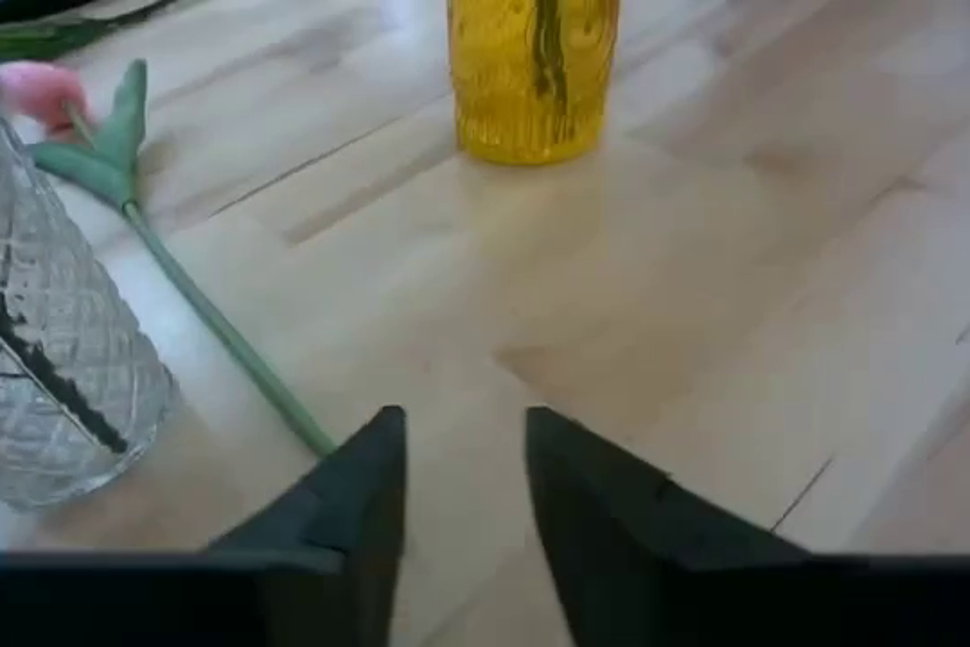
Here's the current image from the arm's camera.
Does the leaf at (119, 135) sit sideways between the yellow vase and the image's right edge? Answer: No
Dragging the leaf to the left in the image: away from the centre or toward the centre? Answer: Away from the centre
